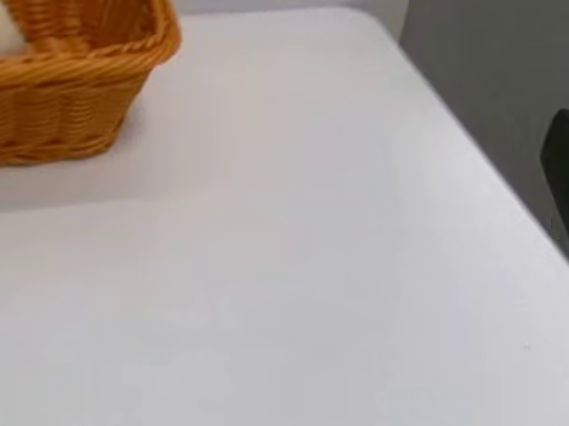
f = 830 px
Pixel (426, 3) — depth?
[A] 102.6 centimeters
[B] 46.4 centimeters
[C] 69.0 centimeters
C

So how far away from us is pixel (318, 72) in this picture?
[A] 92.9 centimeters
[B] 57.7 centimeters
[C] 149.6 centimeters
B

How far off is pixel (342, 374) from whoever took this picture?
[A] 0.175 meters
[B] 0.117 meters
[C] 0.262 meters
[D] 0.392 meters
D

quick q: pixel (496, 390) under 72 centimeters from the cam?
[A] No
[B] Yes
B

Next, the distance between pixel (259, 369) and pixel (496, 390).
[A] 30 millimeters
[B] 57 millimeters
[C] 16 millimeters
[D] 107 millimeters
D

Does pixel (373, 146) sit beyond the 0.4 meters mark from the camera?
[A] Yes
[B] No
A

